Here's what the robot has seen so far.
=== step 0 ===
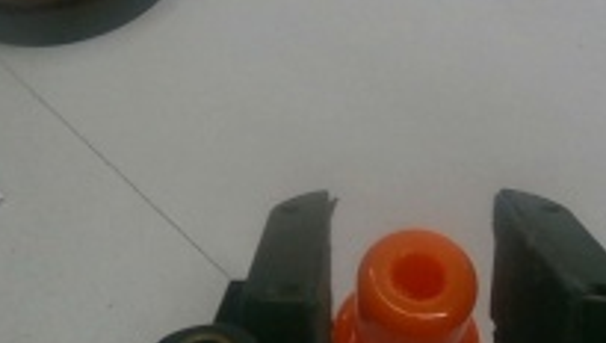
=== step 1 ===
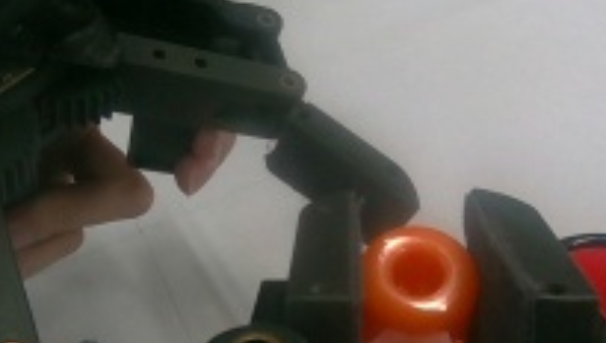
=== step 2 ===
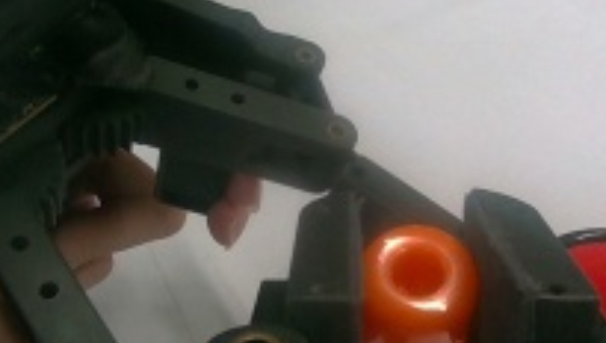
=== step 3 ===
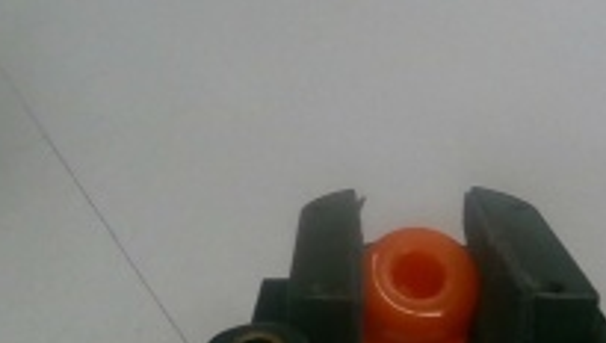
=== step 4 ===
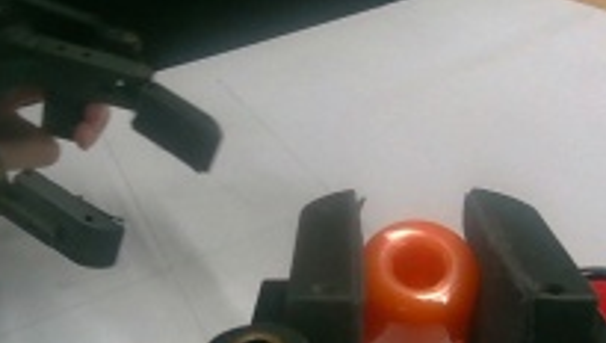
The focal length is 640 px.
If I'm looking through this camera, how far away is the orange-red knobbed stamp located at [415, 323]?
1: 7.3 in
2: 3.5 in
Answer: 2
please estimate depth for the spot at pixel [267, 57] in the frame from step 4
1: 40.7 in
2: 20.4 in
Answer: 2
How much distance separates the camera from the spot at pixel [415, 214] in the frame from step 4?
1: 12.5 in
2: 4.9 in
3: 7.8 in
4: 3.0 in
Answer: 1
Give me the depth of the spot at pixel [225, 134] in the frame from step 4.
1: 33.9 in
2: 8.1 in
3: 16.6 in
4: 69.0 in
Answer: 3
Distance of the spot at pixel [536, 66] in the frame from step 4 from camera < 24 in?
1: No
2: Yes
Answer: 2
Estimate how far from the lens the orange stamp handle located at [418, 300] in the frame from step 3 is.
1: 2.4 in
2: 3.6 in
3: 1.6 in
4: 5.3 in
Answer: 2
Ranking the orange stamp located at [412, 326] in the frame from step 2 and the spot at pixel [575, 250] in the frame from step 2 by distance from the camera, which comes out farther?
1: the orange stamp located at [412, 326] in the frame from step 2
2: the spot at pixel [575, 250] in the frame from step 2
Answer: 2
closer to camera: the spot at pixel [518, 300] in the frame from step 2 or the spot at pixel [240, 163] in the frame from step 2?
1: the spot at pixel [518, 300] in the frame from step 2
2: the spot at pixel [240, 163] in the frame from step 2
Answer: 1
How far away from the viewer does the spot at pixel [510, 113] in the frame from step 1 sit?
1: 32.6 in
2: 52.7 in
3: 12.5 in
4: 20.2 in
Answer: 3
